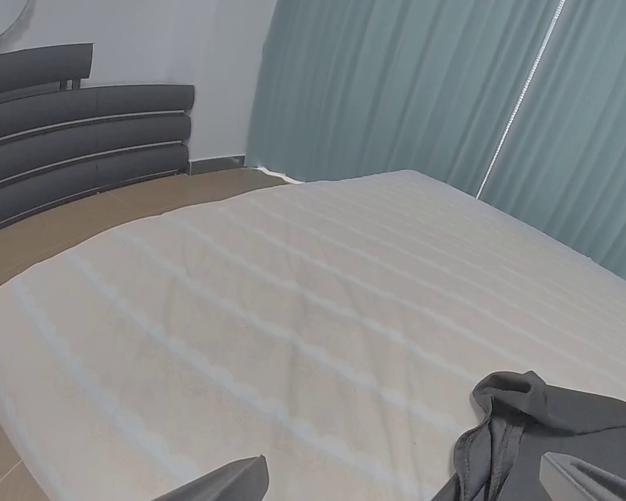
The spot at [315, 93]: how much farther than the spot at [359, 467]? -> Roughly 168.7 centimeters
Work out how far the spot at [203, 316] is from the camera's viewpoint. -> Roughly 31.0 centimeters
Which is further into the scene, the spot at [611, 204] or the spot at [248, 170]? -> The spot at [248, 170]
the depth at the spot at [460, 47]? -> Roughly 131.2 centimeters
I'd like the distance from the camera to the spot at [140, 413]. -> Roughly 20.6 centimeters
How far apart are the spot at [248, 170] and the spot at [611, 204] in real space, point to point? -> Roughly 230.8 centimeters
